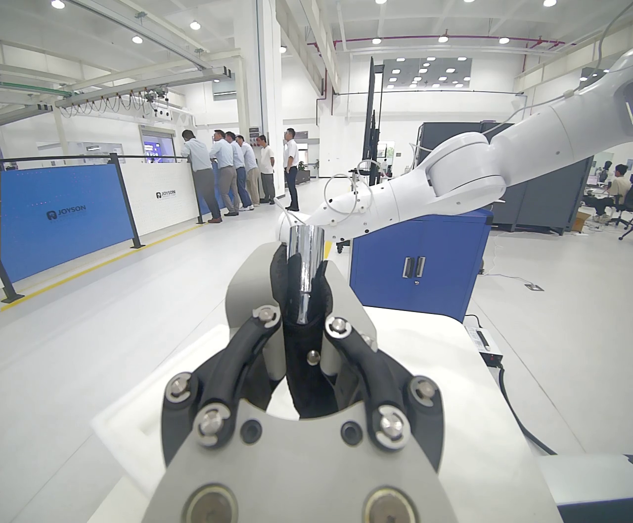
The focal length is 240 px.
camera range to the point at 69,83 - 4.98 m.
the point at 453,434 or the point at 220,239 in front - The point at 453,434.
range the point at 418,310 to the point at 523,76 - 8.07 m.
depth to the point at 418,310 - 1.29 m.
